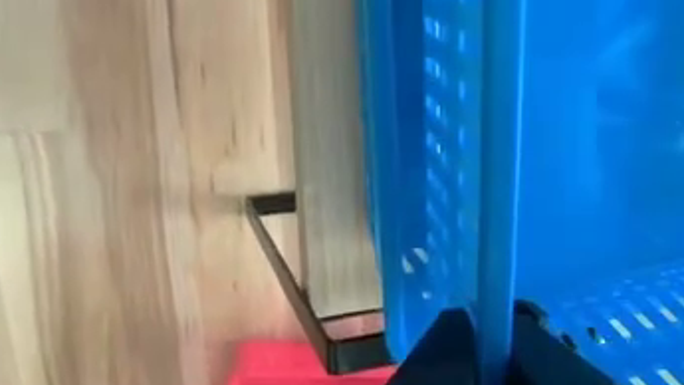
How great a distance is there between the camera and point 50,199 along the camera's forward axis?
32.1 centimetres

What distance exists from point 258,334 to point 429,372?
0.303m

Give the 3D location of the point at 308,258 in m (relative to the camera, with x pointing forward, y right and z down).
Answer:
(0.200, -0.010, 0.021)

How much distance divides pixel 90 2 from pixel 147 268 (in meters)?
0.130

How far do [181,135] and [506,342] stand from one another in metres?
0.269

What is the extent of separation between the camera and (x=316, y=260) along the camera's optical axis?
0.657 ft

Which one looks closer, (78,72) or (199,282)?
(78,72)

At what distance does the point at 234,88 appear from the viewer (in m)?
0.332

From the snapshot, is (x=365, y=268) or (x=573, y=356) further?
(x=365, y=268)

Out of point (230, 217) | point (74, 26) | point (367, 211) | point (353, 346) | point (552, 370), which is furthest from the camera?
point (230, 217)

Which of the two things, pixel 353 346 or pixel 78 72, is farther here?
pixel 78 72

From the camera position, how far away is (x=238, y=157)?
34.1 cm

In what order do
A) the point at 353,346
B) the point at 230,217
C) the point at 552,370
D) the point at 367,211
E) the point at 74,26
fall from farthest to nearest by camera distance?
the point at 230,217 → the point at 74,26 → the point at 367,211 → the point at 353,346 → the point at 552,370

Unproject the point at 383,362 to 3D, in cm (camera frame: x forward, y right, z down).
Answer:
(17.8, 1.2, 4.7)

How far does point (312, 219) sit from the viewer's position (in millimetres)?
198

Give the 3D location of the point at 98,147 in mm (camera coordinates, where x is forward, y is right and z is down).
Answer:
(321, -114, -21)

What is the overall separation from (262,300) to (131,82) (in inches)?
5.23

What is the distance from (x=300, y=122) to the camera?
19.2 cm

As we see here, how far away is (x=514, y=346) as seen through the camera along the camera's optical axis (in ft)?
0.281

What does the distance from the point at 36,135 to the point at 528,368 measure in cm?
28.9

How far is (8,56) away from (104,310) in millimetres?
128

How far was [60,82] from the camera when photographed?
31.0 cm

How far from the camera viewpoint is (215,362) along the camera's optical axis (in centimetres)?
36.6
